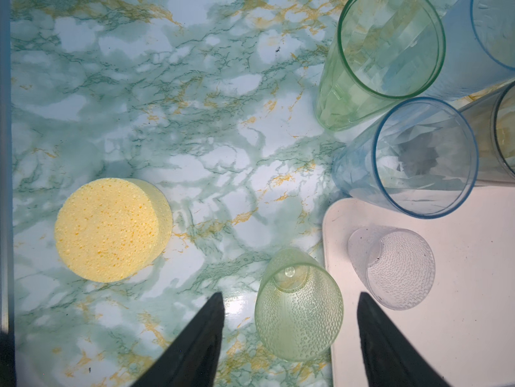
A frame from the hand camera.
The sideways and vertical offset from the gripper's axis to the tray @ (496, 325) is 11.6 inches to the right and 8.8 inches down.
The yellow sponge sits 9.1 inches from the gripper's fingertips.
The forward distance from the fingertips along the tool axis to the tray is 4.8 inches.
